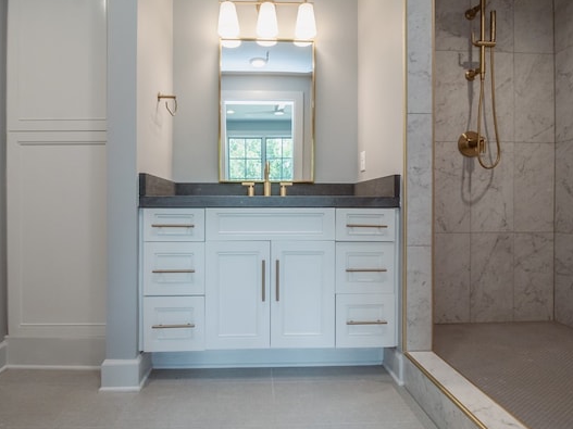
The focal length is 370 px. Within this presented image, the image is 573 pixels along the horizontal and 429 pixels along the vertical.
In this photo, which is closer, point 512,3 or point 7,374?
point 7,374

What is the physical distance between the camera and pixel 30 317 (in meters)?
1.96

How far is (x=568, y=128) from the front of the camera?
2.42 meters

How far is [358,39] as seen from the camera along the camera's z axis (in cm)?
241

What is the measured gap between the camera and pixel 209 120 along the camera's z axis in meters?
2.37

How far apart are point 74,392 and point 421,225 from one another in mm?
1786

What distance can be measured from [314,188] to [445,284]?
1.06 metres

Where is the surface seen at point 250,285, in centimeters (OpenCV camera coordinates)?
(-17, 34, 178)

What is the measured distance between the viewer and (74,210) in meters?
1.97

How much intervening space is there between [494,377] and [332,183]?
135 cm

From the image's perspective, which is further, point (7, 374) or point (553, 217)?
point (553, 217)

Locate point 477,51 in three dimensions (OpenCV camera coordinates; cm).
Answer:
(124, -106, 246)

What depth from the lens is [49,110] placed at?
1948mm

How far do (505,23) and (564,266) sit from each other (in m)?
1.63

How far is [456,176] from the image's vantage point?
246 centimetres

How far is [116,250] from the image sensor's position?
1690 mm

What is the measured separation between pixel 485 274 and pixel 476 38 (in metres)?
1.54

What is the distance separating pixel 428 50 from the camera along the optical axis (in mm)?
1757

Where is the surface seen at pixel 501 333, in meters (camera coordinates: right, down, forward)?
(1.27, 0.70, 2.26)

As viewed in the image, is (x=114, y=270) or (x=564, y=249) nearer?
(x=114, y=270)

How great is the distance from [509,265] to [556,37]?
4.98 feet
